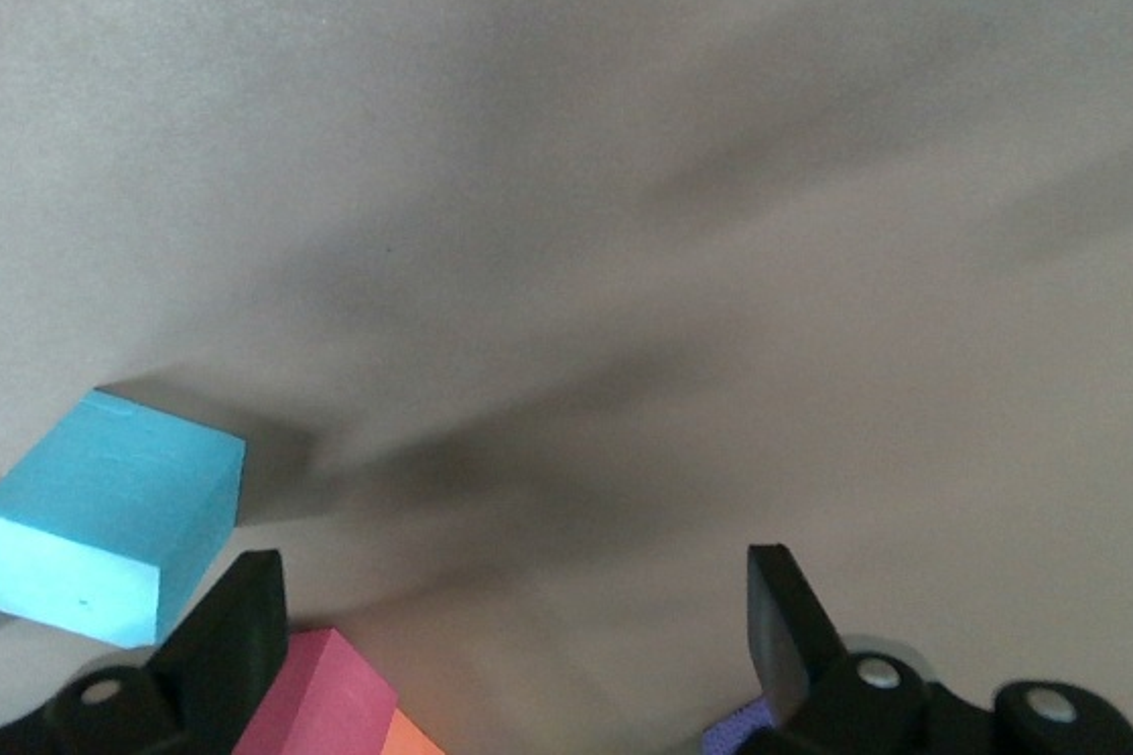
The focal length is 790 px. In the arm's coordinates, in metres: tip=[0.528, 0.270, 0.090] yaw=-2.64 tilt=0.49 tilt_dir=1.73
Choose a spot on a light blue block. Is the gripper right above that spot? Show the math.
Light blue block: at (100, 532)
Going straight down, the gripper lands at: (585, 304)
Gap right in the image ≈ -0.152 m
Gap up in the image ≈ -0.071 m
Image right, in the arm's axes = (cos(yaw), sin(yaw)) = (cos(-2.64), sin(-2.64)) = (-0.877, -0.481)
Image up, in the arm's axes = (-sin(yaw), cos(yaw)) = (0.481, -0.877)
Move = gap right · image right + gap up · image up = -0.152 · (-0.877, -0.481) + (-0.071) · (0.481, -0.877) = (0.099, 0.135) m
Target = tip + move = (0.528, 0.270) + (0.099, 0.135) = (0.627, 0.405) m
Length of the move = √(0.099² + 0.135²) = 0.167 m
Lined up (within 0.02 m)? 0.167 ≥ 0.02, so no
